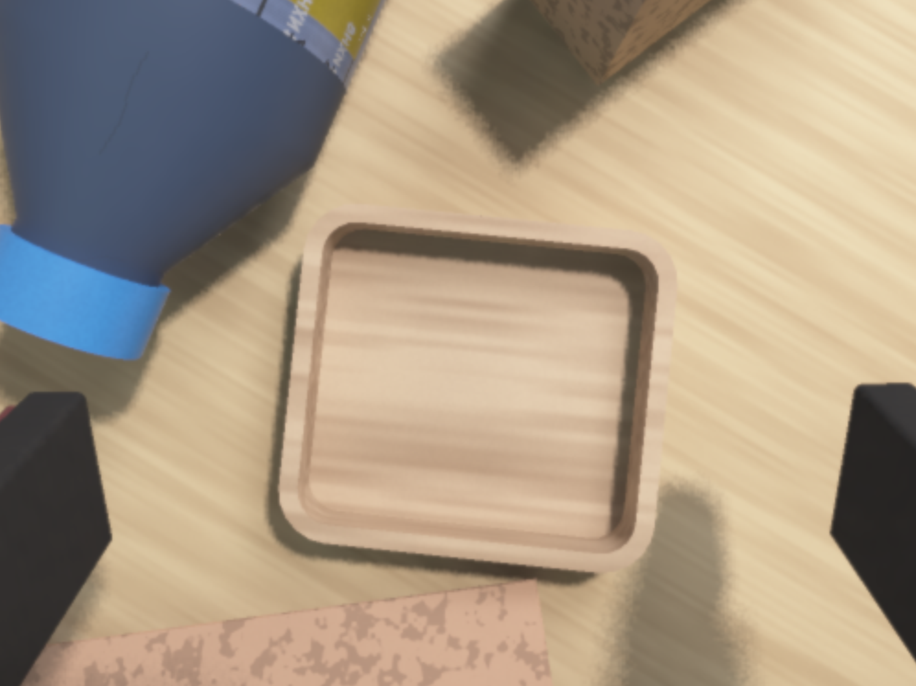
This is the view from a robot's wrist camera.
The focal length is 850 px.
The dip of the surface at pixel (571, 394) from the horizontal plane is 0 degrees.
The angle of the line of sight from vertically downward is 1 degree.
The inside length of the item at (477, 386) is 6 cm.
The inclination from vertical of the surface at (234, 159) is 29 degrees.
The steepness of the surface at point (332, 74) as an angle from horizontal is 78 degrees.
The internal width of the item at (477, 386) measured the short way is 6 cm.
